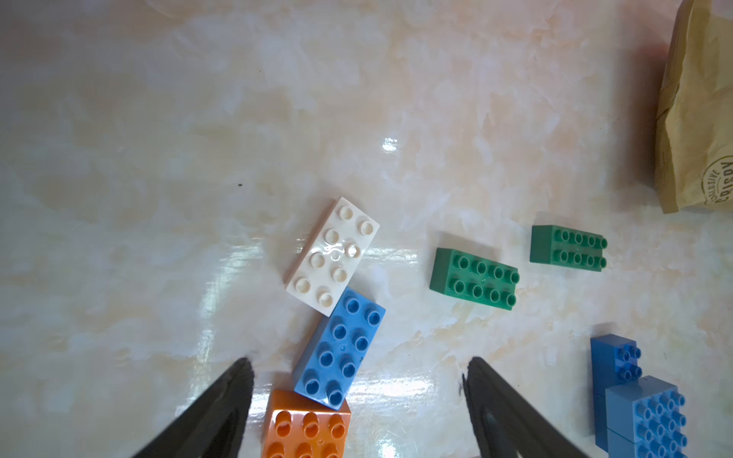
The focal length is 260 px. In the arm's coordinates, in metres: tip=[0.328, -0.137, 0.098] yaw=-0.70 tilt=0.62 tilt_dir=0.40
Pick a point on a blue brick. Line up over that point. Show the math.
Blue brick: at (340, 349)
Where the gripper would land: (330, 320)
Offset right in the image ≈ 0.006 m
Offset up in the image ≈ -0.017 m
Image right, in the arm's axes = (cos(yaw), sin(yaw)) = (cos(-0.70), sin(-0.70)) = (0.765, -0.644)
Image up, in the arm's axes = (-sin(yaw), cos(yaw)) = (0.644, 0.765)
Move = offset right × image right + offset up × image up = 0.006 × (0.765, -0.644) + (-0.017) × (0.644, 0.765) = (-0.006, -0.017) m
Goal = tip + move = (0.328, -0.137) + (-0.006, -0.017) = (0.322, -0.154) m
Distance to move = √((-0.006)² + (-0.017)²) = 0.018 m
Lined up to begin with (within 0.02 m)? 0.018 < 0.02, so yes
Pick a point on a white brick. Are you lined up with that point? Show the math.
White brick: at (333, 255)
Where the gripper would land: (330, 320)
Offset right in the image ≈ 0.002 m
Offset up in the image ≈ 0.037 m
Image right, in the arm's axes = (cos(yaw), sin(yaw)) = (cos(-0.70), sin(-0.70)) = (0.765, -0.644)
Image up, in the arm's axes = (-sin(yaw), cos(yaw)) = (0.644, 0.765)
Move = offset right × image right + offset up × image up = 0.002 × (0.765, -0.644) + 0.037 × (0.644, 0.765) = (0.025, 0.027) m
Goal = tip + move = (0.328, -0.137) + (0.025, 0.027) = (0.353, -0.110) m
Distance to move = √(0.025² + 0.027²) = 0.037 m
Lined up (within 0.02 m)? 0.037 ≥ 0.02, so no
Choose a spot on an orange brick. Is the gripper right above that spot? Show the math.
Orange brick: at (307, 426)
Where the gripper would land: (330, 320)
Offset right in the image ≈ -0.013 m
Offset up in the image ≈ -0.054 m
Image right, in the arm's axes = (cos(yaw), sin(yaw)) = (cos(-0.70), sin(-0.70)) = (0.765, -0.644)
Image up, in the arm's axes = (-sin(yaw), cos(yaw)) = (0.644, 0.765)
Move = offset right × image right + offset up × image up = -0.013 × (0.765, -0.644) + (-0.054) × (0.644, 0.765) = (-0.045, -0.033) m
Goal = tip + move = (0.328, -0.137) + (-0.045, -0.033) = (0.283, -0.170) m
Distance to move = √((-0.045)² + (-0.033)²) = 0.056 m
Lined up (within 0.02 m)? 0.056 ≥ 0.02, so no
